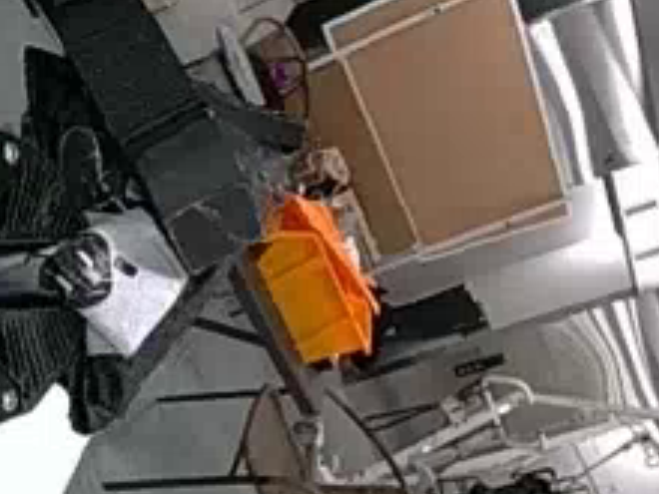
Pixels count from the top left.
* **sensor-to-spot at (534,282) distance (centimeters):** 509
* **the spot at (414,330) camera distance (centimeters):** 517
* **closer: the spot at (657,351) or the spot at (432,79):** spot at (432,79)
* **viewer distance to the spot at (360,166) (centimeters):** 370
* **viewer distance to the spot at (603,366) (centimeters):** 509
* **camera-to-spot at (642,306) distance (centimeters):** 494
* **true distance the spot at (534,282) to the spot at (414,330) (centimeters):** 99
